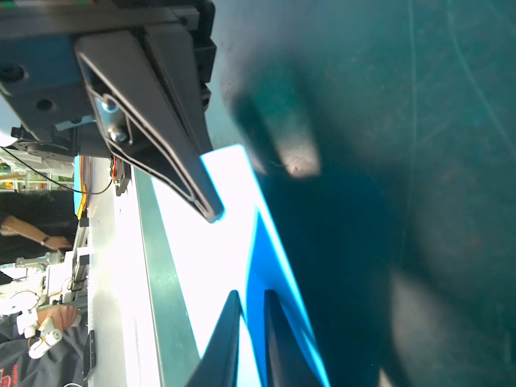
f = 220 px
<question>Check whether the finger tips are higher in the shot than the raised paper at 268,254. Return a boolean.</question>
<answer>False</answer>
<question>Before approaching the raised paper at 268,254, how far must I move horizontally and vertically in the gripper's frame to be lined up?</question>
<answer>Right 9mm, up 21mm</answer>
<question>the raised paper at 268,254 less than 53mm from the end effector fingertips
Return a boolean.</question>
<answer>True</answer>
